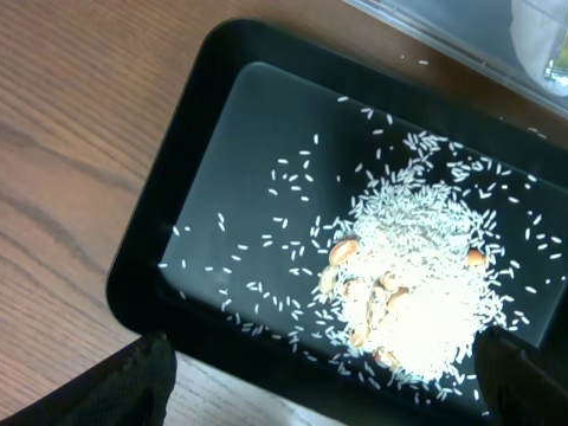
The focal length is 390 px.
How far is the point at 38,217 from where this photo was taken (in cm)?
27.5

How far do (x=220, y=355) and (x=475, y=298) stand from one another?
162 millimetres

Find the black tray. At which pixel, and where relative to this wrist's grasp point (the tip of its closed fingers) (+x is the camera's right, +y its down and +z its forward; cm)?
(175, 178), offset (-7.4, -5.6, 15.1)

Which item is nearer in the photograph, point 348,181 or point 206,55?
point 206,55

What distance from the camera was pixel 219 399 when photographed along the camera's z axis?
263mm

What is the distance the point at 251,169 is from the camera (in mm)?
253

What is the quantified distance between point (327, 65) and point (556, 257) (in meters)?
0.189

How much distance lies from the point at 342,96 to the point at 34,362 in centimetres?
27.5

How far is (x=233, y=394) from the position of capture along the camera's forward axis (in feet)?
0.857

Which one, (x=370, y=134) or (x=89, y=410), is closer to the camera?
(x=89, y=410)

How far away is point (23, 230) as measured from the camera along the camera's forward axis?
276mm

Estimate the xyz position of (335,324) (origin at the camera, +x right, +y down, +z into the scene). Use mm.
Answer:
(34, 72, 247)

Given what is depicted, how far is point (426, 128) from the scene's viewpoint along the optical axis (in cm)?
23.7

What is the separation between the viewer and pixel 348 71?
223 millimetres

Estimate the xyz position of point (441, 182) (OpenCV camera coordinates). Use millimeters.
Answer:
(101, -19, 237)

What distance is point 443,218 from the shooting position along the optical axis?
23.7 centimetres

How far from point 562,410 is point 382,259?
0.182 metres

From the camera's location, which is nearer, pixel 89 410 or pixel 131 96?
pixel 89 410
